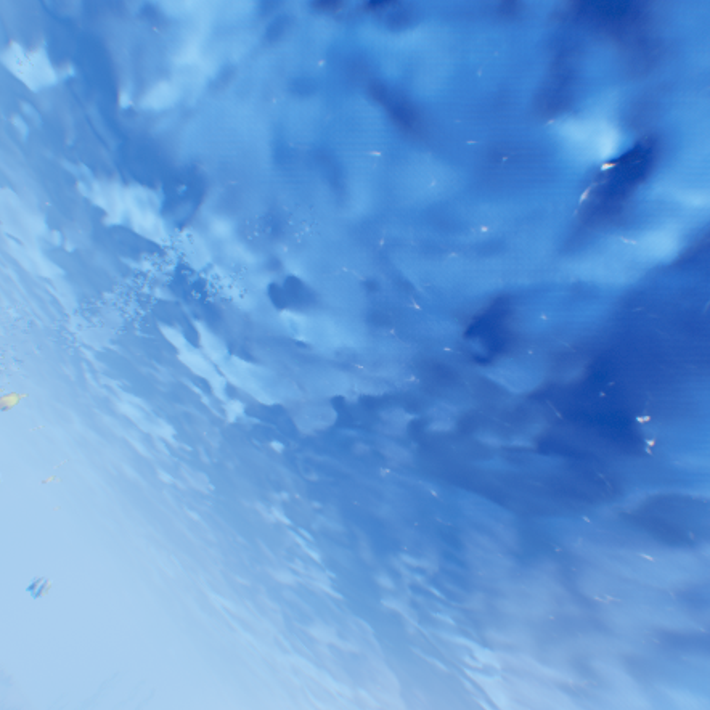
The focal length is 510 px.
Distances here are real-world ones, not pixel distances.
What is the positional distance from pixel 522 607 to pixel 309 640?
1705 centimetres

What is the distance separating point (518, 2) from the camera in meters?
6.10

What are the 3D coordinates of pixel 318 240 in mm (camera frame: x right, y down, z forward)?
(-681, -2343, 10686)

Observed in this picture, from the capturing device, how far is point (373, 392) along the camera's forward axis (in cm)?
1204

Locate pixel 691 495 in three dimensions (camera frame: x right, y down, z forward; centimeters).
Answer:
(541, 226, 766)

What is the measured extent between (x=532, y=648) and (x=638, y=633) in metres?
3.68

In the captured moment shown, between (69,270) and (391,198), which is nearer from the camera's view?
(391,198)

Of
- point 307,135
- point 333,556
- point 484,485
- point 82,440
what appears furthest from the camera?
point 82,440

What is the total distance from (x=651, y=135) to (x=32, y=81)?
16479mm

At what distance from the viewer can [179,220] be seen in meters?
14.0

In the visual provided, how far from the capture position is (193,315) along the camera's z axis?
1622cm

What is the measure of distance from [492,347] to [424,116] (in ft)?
12.9

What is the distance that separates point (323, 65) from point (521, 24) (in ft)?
11.5

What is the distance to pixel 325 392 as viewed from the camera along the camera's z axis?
13.4 meters

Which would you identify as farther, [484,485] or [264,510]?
[264,510]

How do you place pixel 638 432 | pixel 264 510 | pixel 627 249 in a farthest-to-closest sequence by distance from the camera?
pixel 264 510 > pixel 638 432 > pixel 627 249

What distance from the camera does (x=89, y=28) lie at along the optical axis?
1239cm

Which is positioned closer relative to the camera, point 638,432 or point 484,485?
point 638,432

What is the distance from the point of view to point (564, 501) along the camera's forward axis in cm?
961

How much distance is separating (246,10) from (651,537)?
454 inches

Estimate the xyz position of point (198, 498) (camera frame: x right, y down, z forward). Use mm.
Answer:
(-7439, 7003, 25913)

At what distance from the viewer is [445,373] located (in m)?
10.1

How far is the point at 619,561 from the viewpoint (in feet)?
30.8
